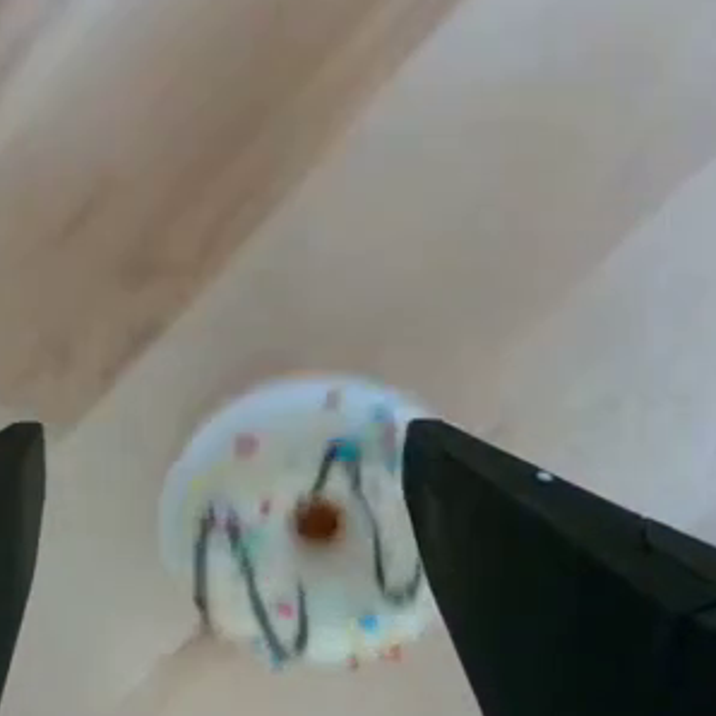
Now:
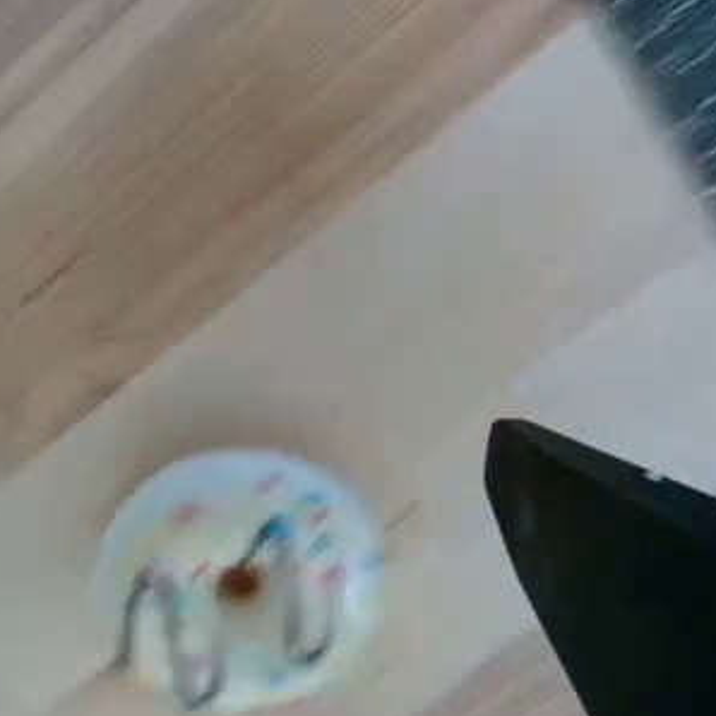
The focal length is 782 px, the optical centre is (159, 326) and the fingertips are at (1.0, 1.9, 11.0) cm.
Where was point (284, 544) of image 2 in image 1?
[357, 466]
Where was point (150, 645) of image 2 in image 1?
[227, 591]
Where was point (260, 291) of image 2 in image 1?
[293, 209]
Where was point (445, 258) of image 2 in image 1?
[488, 142]
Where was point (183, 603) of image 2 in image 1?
[256, 541]
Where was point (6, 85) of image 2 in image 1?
[5, 27]
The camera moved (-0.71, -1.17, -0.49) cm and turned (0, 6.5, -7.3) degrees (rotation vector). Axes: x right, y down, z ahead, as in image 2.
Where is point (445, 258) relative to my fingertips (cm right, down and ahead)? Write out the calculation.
Match in image 1: (488, 142)
Lens distortion: small
Without the rotation = (488, 142) rotated by (0, -6.5, 7.3) degrees = (408, 186)
Disparity in y = 186 - 258 = -72 px
Pixels from centre = 186 - 326 = -140 px
Depth = (focal length * move down - pixels from centre * move ahead) / disparity = (782 * (-1.17) - (-140) * (-0.49)) / (-72) = (-914.94 - 68.6) / (-72) = -983.54 / (-72) = 13.7 cm
Right of the camera = (x - centre x) * depth / focal length = (445 - 159) * 13.7 / 782 = 5.0 cm
Down from the camera = (y - centre y) * depth / focal length = (258 - 326) * 13.7 / 782 = -1.2 cm
From the fingertips = (right, down, depth) - fingertips = (5.0, -1.2, 13.7) - (1.0, 1.9, 11.0) = (4.0, -3.1, 2.7) cm
If I closed now, would that point be between the fingertips? no
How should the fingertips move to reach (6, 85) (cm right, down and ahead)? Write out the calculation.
Match in image 1: (5, 27)
Lens distortion: small
Without the rotation = (5, 27) rotated by (0, -6.5, 7.3) degrees = (-49, -4)
Disparity in y = -4 - 85 = -89 px
Pixels from centre = -4 - 326 = -330 px
Depth = (focal length * move down - pixels from centre * move ahead) / disparity = (782 * (-1.17) - (-330) * (-0.49)) / (-89) = (-914.94 - 161.7) / (-89) = -1076.64 / (-89) = 12.1 cm
Right of the camera = (x - centre x) * depth / focal length = (6 - 159) * 12.1 / 782 = -2.4 cm
Down from the camera = (y - centre y) * depth / focal length = (85 - 326) * 12.1 / 782 = -3.7 cm
From the fingertips = (right, down, depth) - fingertips = (-2.4, -3.7, 12.1) - (1.0, 1.9, 11.0) = (-3.4, -5.6, 1.1) cm
If I closed now, would that point be between the fingertips? no
